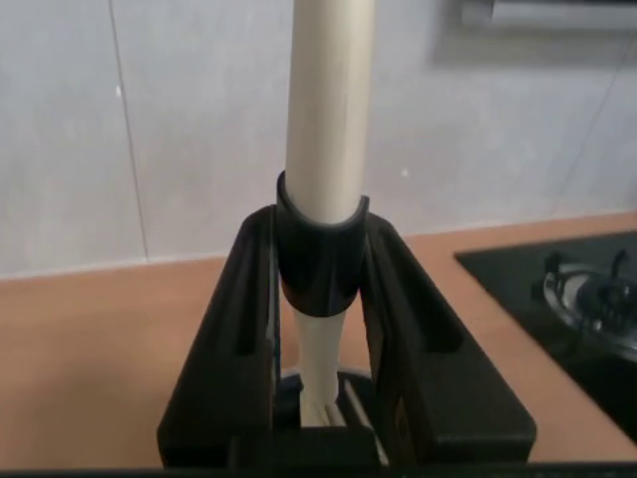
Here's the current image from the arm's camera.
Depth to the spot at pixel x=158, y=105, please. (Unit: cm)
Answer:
55.8 cm
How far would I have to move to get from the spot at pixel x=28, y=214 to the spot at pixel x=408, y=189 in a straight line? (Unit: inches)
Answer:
24.2 in
